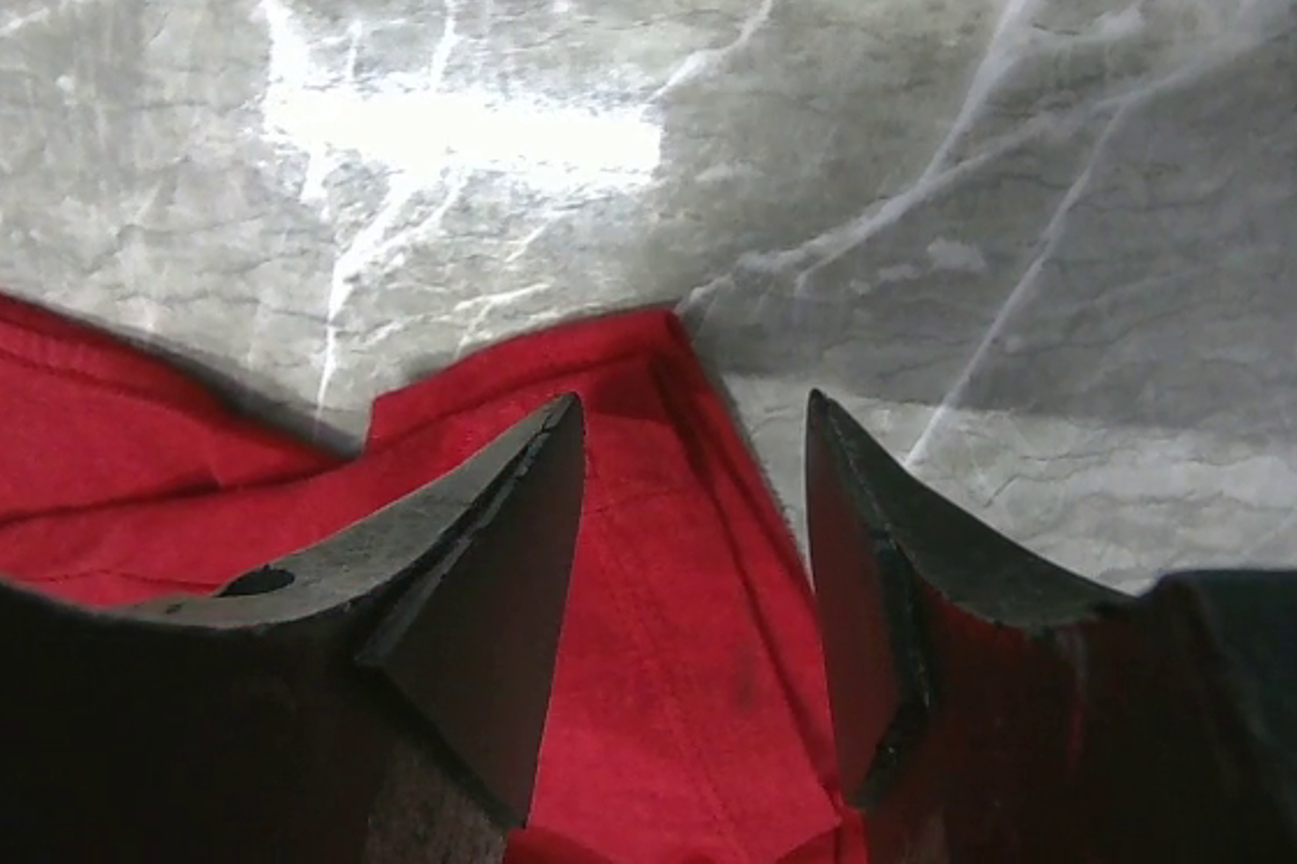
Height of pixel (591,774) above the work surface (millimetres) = 21
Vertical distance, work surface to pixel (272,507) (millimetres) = 15
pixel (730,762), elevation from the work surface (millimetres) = 18
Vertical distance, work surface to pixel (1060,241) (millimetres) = 0
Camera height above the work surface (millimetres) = 131
